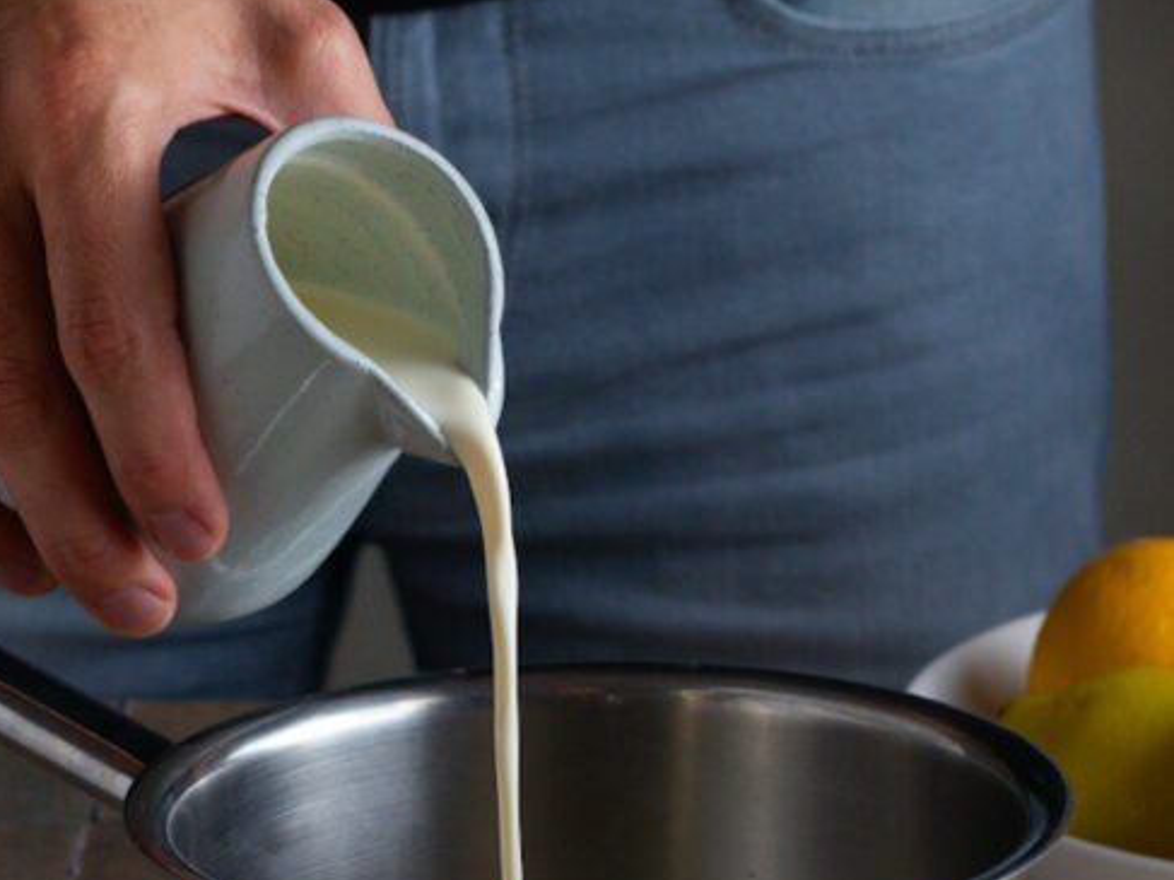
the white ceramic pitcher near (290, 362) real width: 6.4 cm.
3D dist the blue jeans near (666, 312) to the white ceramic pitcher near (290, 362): 45.7 cm.
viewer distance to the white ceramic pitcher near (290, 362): 81.5 cm.
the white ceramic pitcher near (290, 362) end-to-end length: 9.7 cm.
